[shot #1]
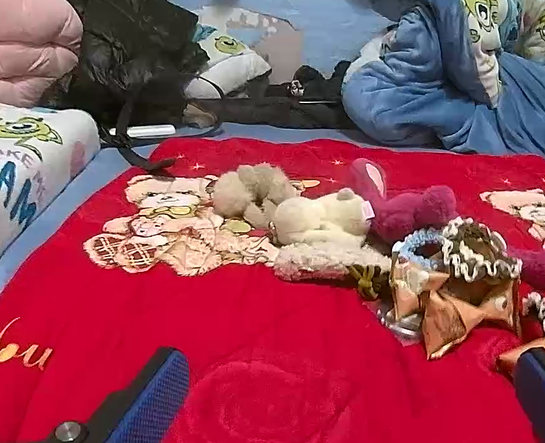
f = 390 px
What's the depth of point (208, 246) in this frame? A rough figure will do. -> 40 cm
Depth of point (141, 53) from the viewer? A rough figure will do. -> 88 cm
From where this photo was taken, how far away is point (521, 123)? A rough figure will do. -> 83 cm
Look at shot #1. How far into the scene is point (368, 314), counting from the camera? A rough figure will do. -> 30 cm
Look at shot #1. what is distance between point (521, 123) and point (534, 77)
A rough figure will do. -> 16 cm
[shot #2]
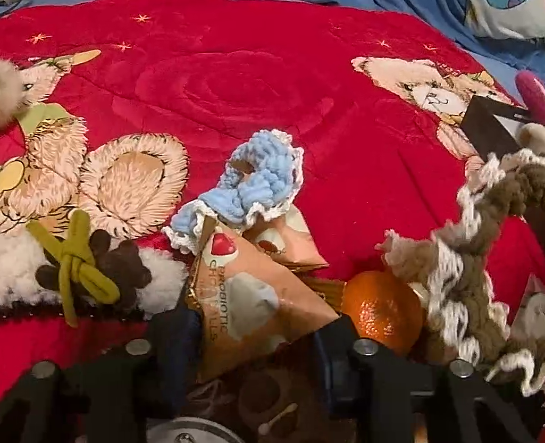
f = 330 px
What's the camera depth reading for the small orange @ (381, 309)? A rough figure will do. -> 11 cm
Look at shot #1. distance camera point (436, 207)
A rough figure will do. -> 34 cm
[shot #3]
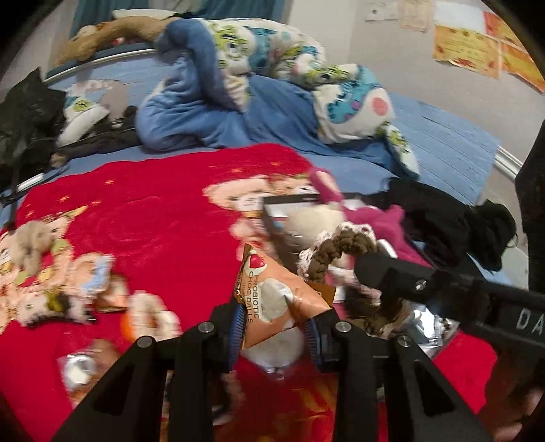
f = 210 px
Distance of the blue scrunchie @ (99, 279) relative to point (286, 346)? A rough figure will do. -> 20 cm
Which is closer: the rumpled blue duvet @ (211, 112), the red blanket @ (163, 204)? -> the red blanket
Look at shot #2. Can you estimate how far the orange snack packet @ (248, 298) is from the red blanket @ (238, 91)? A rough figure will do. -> 20 cm
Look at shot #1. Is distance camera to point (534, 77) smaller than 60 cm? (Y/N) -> N
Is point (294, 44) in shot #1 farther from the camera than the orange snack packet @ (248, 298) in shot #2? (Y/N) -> Y
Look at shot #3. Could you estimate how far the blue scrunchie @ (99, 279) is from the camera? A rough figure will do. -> 15 cm
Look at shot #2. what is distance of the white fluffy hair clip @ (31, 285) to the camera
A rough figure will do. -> 9 cm
